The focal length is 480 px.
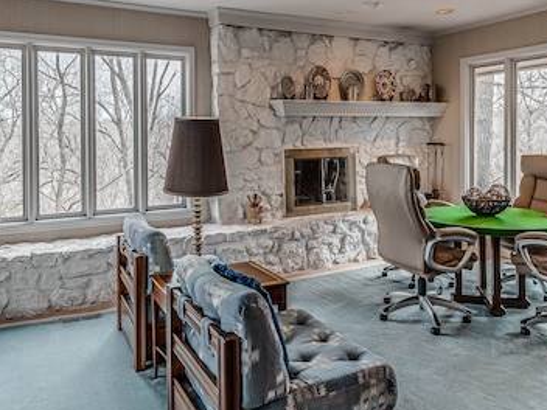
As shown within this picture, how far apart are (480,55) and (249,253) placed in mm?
3345

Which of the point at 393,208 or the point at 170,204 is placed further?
the point at 170,204

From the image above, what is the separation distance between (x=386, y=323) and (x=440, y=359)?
0.58 m

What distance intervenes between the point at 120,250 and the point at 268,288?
1.18 metres

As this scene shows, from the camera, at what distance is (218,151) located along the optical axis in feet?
9.54

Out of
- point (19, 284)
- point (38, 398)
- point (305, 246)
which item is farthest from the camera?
point (305, 246)

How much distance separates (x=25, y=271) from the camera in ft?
11.4

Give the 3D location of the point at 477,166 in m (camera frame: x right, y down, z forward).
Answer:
(2.27, -0.46, 5.65)

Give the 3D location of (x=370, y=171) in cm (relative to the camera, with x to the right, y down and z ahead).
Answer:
(72, -27, 373)

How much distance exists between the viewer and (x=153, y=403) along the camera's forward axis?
2.54m

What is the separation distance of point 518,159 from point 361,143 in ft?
5.14

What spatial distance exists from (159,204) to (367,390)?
3.04 metres

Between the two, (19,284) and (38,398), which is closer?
(38,398)

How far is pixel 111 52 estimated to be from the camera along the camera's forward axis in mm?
4086

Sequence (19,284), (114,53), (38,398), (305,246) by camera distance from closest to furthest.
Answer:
(38,398), (19,284), (114,53), (305,246)

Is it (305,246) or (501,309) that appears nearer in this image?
(501,309)

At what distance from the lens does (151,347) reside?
2.89 meters

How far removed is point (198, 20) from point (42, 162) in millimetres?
1980

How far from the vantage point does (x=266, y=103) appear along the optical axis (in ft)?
15.6

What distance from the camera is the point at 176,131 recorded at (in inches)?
115

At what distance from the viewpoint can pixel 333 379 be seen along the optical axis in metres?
1.89

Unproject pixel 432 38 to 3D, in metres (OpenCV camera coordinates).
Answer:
(1.91, -2.04, 5.81)

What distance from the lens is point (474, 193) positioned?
405 cm
